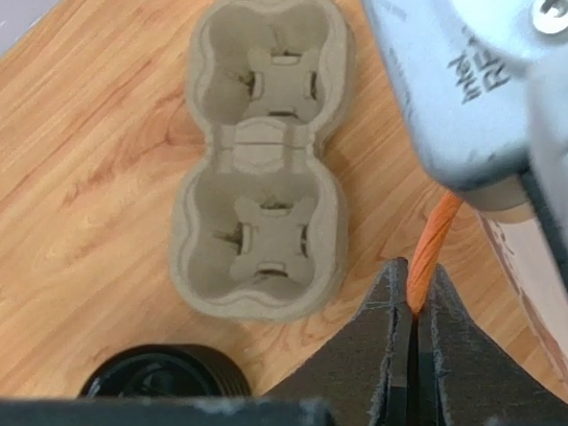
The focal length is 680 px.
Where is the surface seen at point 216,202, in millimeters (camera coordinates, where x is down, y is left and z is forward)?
(-7, 41, 457)

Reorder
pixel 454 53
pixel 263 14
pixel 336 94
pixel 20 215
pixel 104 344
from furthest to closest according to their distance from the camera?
pixel 20 215 > pixel 104 344 > pixel 263 14 > pixel 336 94 > pixel 454 53

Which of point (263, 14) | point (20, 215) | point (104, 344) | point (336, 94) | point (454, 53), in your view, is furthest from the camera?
point (20, 215)

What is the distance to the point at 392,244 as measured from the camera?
0.463 meters

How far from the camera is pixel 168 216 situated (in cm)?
51.5

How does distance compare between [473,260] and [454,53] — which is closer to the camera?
[454,53]

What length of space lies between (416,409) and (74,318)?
47.7cm

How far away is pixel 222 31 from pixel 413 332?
0.399m

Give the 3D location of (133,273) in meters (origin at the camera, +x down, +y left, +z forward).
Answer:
(0.042, 0.104, 0.515)

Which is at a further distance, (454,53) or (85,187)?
(85,187)

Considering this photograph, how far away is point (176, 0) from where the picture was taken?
54.6 centimetres

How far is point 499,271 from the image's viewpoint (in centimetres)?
43.8

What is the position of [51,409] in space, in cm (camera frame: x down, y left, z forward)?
(1.0, 1.1, 3.6)

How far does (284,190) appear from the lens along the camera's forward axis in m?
0.450

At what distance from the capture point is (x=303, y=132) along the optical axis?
0.438 meters

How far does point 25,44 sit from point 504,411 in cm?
57.3

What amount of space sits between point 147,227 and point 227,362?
0.125 meters

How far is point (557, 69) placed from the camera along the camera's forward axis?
58 mm

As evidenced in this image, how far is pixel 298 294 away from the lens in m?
0.415

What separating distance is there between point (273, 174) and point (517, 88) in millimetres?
366

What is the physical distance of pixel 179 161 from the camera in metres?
0.521

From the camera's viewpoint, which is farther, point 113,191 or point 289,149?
point 113,191
